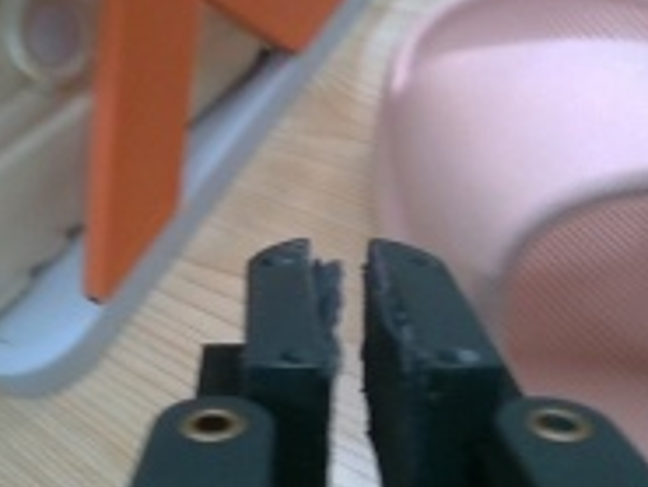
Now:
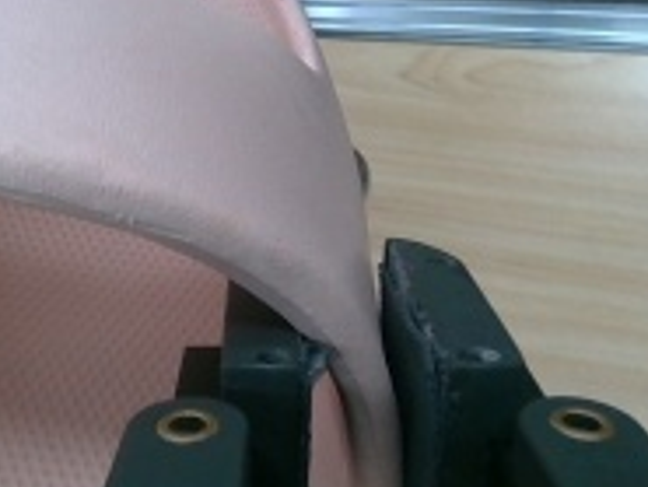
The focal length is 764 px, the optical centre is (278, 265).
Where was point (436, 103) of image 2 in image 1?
out of view
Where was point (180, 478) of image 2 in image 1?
on the gripper
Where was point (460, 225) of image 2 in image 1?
out of view
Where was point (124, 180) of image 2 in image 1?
moved
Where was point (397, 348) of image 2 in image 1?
on the gripper
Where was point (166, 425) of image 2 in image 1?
on the gripper
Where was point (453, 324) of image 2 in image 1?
on the gripper
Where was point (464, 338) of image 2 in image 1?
on the gripper
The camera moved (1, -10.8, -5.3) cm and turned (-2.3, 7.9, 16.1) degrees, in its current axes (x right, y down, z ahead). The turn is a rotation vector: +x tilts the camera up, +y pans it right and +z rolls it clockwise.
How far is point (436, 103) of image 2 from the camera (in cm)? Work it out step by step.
In image 1: out of view, so can't triangulate
Estimated depth ≈ 33.9 cm
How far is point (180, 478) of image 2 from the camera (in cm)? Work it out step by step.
In image 1: it moves with the camera, so can't triangulate
Estimated depth ≈ 6.5 cm
